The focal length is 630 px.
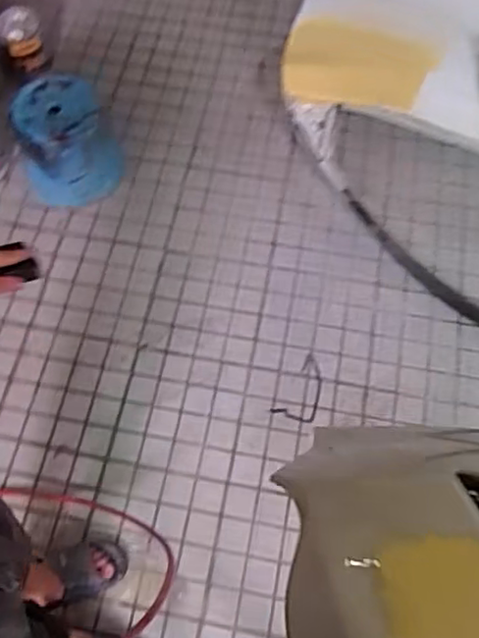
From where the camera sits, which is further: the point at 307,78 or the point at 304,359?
the point at 307,78

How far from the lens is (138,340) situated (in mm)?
1744

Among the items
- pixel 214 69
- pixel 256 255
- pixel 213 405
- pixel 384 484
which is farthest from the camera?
pixel 214 69

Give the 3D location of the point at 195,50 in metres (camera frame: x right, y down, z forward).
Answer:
(-0.151, -0.928, 2.153)

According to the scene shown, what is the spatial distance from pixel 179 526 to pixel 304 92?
51.46 inches

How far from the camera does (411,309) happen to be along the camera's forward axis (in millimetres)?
1763

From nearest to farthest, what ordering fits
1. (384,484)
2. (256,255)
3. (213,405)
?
(384,484) < (213,405) < (256,255)

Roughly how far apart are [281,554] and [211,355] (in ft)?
1.745

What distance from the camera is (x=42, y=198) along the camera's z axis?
6.270 ft

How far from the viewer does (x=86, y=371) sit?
1.720 metres

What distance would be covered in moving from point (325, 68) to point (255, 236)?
0.574 meters

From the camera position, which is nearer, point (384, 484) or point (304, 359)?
point (384, 484)

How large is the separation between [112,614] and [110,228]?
1061 millimetres

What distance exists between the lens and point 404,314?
1760 millimetres

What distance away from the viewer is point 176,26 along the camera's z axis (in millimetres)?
2211

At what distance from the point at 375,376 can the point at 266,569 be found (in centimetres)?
56.8

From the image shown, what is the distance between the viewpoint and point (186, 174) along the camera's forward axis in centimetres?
198.5

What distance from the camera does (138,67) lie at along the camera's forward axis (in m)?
2.192

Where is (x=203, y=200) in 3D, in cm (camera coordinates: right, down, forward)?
(-11.1, -36.6, 193.3)

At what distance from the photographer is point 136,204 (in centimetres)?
192.7

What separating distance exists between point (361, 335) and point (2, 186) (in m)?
1.175

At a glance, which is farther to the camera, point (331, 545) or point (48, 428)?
point (48, 428)

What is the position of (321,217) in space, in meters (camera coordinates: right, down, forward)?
(0.244, -0.304, 1.874)
